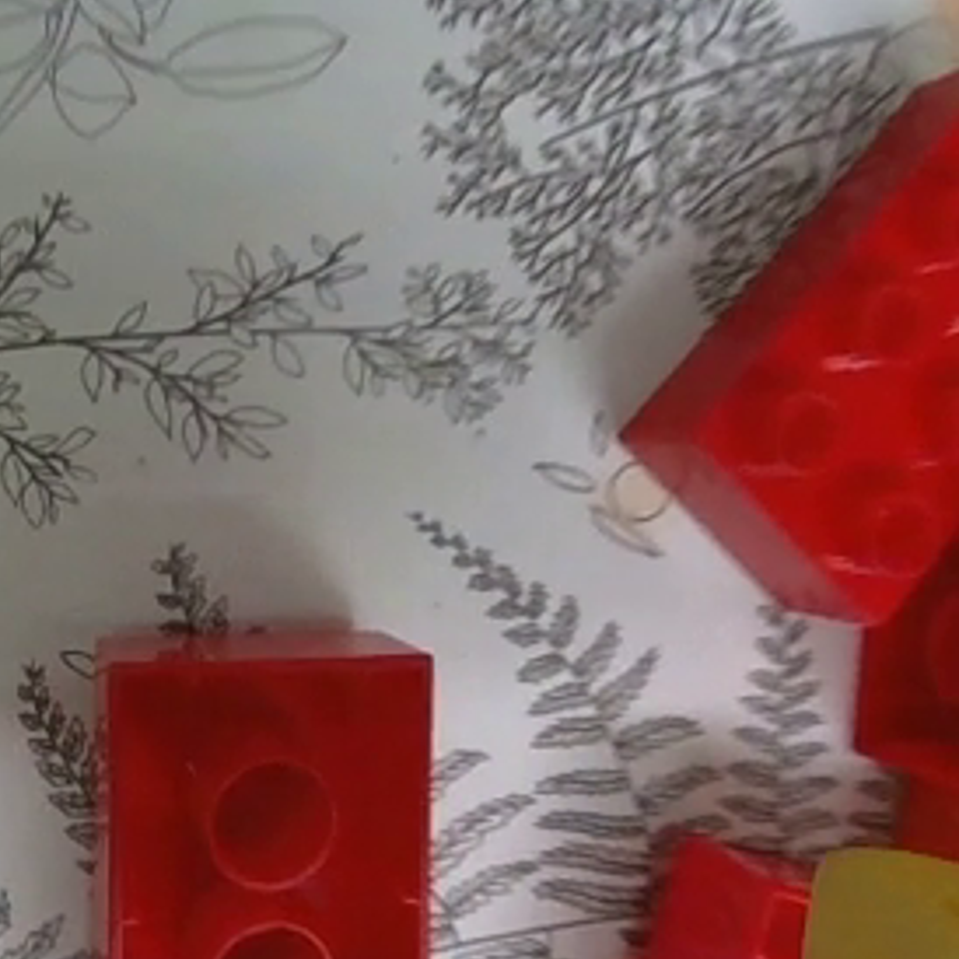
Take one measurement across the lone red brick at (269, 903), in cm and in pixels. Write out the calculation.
Actual size ≈ 3.1 cm
Edge pixels: (103, 903), (428, 903)
Size in the image = 428 − 103 = 325 px
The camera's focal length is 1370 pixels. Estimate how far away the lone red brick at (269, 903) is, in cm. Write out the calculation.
Distance = focal length × actual size / size in the image = 1370 × 3.1 / 325 = 13.1 cm
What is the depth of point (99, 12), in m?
0.151
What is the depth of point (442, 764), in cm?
15.8
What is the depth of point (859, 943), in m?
0.085
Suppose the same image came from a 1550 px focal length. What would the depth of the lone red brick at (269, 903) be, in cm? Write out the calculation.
Distance = focal length × actual size / size in the image = 1550 × 3.1 / 325 = 14.8 cm
